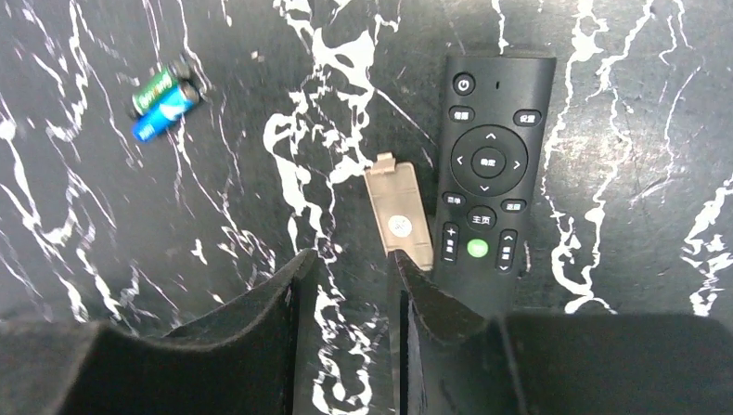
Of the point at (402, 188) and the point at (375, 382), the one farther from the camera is the point at (375, 382).
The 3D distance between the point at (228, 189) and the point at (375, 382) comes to 14.8cm.
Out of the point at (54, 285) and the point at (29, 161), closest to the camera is the point at (29, 161).
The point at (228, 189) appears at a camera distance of 21.9cm.
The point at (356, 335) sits 23.8cm from the camera.
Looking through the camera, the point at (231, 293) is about 25.3cm away.
